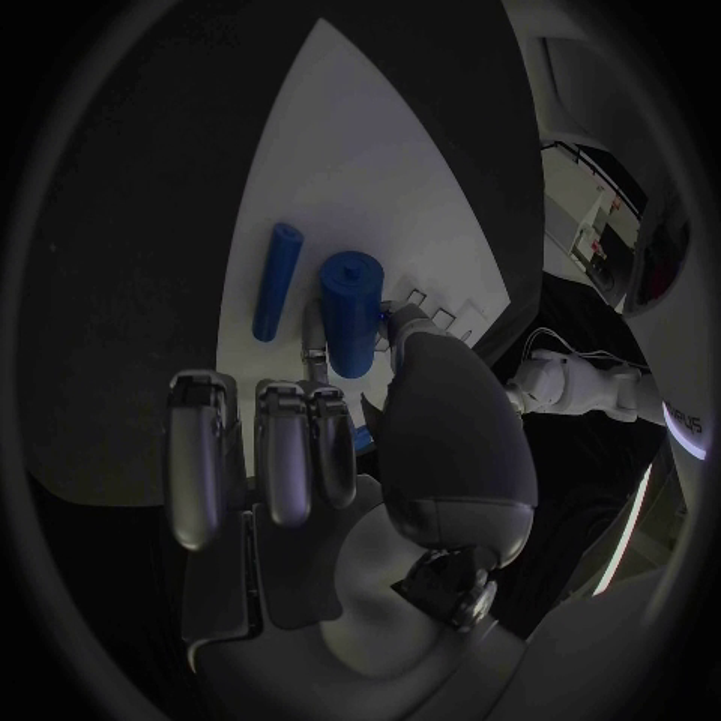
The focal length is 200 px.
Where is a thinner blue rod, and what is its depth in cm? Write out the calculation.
Pixel: (275, 280)
Edge pixels: (261, 341), (290, 225)
Apparent size = sqrt((290 - 261)**2 + (341 - 225)**2) = 120 px
Physical size ~ 5.5 cm
Depth = focal length * physical size / apparent size = 200 * 5.5 / 120 = 9.2 cm
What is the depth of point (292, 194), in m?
0.079
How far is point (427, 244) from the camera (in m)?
0.132
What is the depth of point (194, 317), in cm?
9.4
